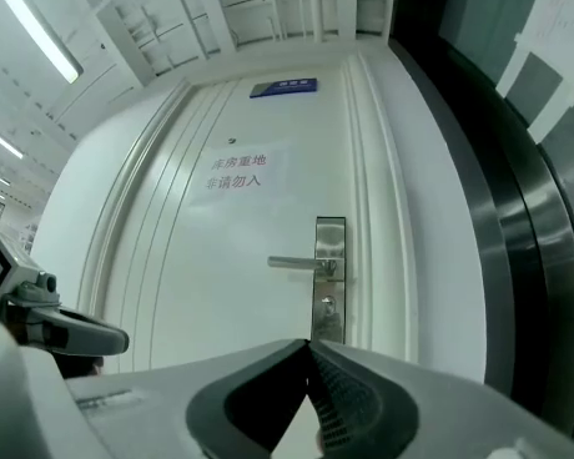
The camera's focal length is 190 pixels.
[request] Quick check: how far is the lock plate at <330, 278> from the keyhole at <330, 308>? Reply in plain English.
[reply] 63 millimeters or so.
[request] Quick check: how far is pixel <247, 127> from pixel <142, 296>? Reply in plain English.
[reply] 643 millimeters or so.
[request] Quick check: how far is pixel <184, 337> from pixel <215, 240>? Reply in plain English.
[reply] 260 millimeters or so.
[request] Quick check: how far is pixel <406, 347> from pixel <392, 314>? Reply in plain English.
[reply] 65 millimeters or so.
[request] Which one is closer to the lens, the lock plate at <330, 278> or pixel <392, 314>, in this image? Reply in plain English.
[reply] The nearer one is pixel <392, 314>.
